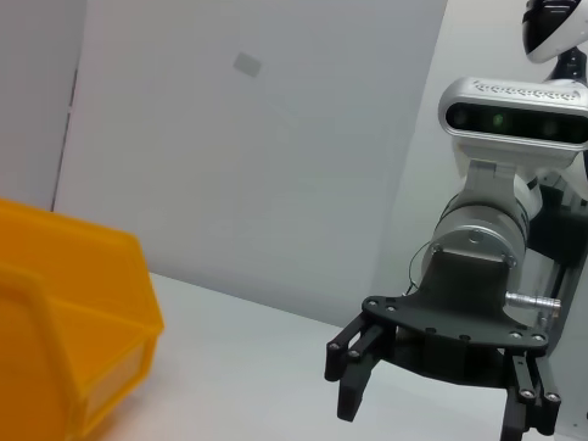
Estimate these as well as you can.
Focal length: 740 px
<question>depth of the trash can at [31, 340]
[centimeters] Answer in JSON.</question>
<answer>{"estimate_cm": 41.1}</answer>
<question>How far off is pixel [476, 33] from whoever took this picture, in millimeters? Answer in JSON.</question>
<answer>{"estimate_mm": 2612}</answer>
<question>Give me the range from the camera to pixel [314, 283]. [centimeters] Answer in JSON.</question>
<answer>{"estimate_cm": 89.7}</answer>
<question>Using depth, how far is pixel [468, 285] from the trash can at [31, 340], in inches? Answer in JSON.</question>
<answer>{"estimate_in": 9.8}</answer>
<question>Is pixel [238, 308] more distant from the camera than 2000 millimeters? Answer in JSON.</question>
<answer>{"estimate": false}</answer>
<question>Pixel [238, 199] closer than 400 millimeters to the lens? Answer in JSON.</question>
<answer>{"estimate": false}</answer>
